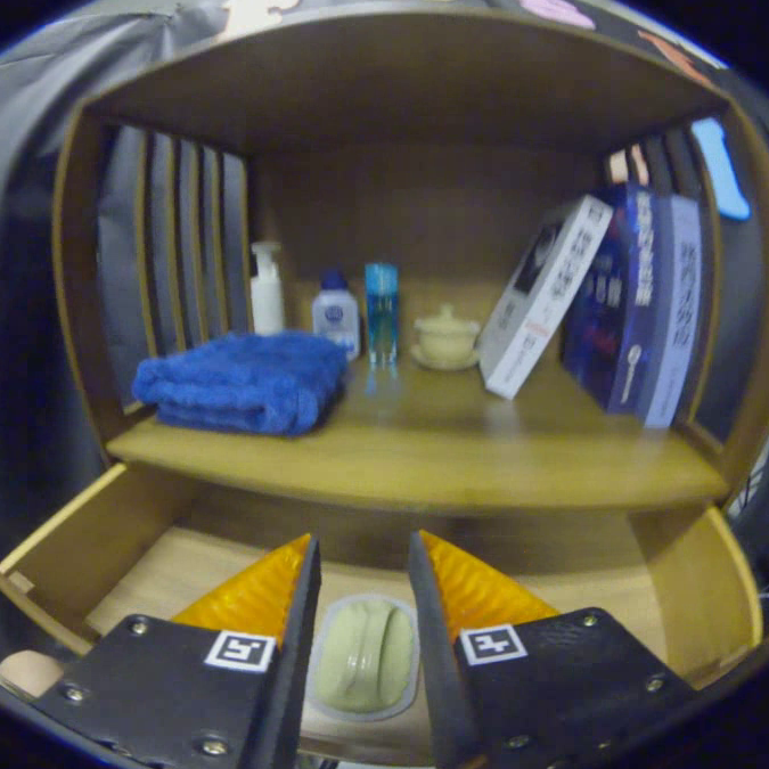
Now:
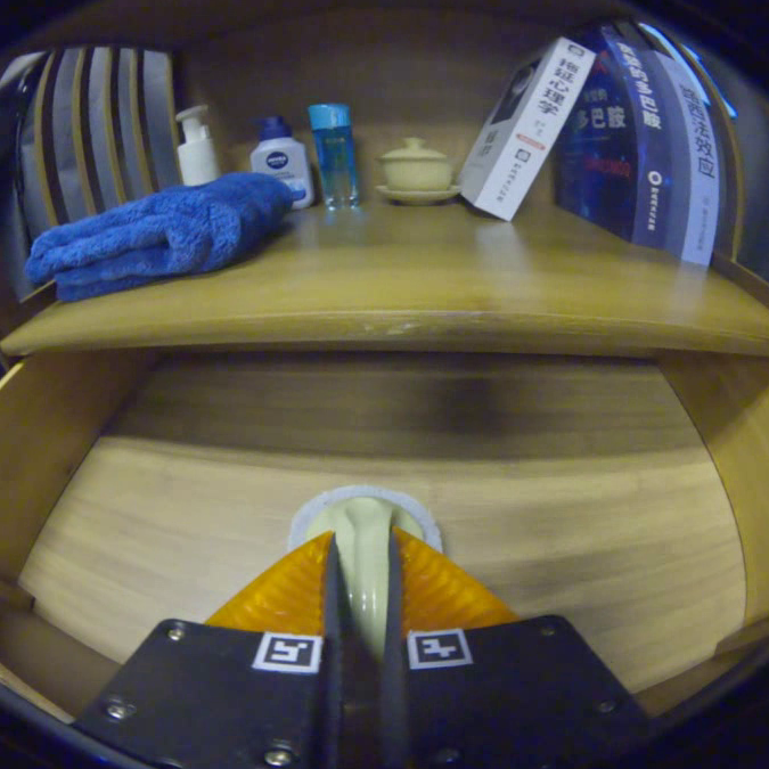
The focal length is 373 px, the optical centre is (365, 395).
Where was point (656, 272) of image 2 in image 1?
[621, 447]
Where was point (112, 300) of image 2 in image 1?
[212, 439]
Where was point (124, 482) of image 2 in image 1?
[194, 563]
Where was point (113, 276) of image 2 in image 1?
[215, 422]
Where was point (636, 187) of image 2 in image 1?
[617, 364]
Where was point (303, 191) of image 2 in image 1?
[352, 346]
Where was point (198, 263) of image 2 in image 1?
[286, 431]
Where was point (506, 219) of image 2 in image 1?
[510, 398]
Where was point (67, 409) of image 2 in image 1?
[152, 504]
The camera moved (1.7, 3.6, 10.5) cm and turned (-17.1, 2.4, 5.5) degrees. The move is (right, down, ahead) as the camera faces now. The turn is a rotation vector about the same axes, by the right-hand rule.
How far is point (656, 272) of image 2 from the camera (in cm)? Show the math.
Same point in image 1: (621, 447)
Lens distortion: too large to triangulate
Depth by eye ≈ 16.7 cm
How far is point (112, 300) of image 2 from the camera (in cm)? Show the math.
Same point in image 1: (212, 439)
Lens distortion: too large to triangulate
Depth by eye ≈ 18.8 cm
